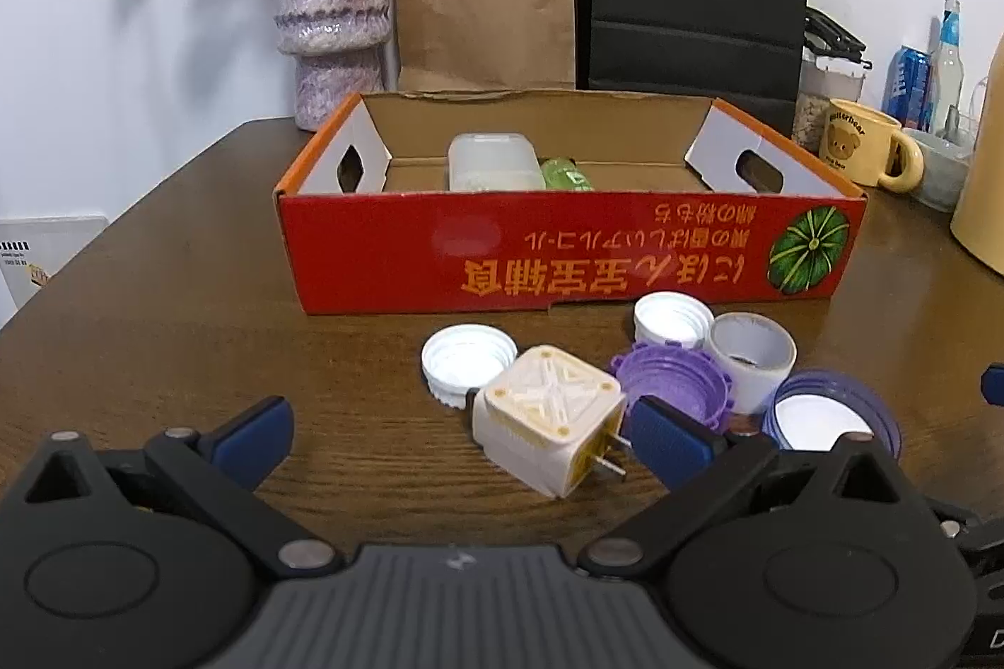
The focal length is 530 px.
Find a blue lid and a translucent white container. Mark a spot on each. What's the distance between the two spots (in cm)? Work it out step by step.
Blue lid: pixel (830, 416), depth ≈ 19.5 cm
Translucent white container: pixel (493, 160), depth ≈ 36.4 cm
Difference in the image plane ≈ 20.8 cm
Depth difference = 36.4 − 19.5 = 16.9 cm
Distance = √(difference in the image plane² + depth difference²) = √(20.8² + 16.9²) = 26.8 cm
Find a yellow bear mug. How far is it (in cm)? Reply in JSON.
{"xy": [867, 146], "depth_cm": 44.1}
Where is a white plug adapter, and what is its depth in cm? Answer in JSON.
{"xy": [548, 419], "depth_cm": 17.2}
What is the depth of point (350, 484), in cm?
18.6
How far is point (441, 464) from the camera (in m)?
0.195
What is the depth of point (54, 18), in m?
0.606
